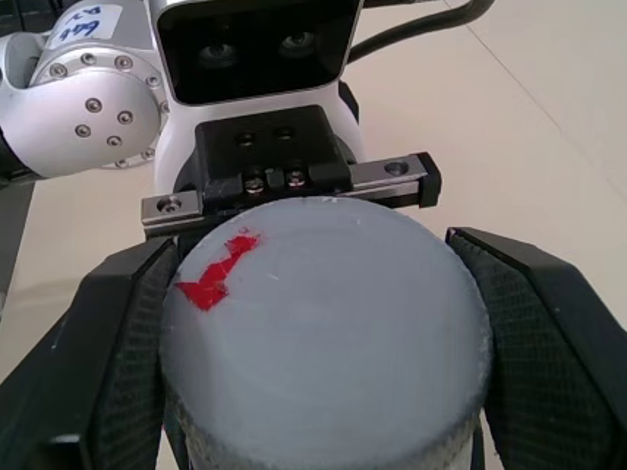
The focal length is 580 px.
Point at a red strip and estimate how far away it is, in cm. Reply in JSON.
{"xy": [208, 290], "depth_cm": 8.5}
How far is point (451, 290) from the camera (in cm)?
8.3
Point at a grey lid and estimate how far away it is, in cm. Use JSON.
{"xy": [339, 359], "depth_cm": 7.6}
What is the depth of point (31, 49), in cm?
22.1
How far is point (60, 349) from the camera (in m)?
0.066
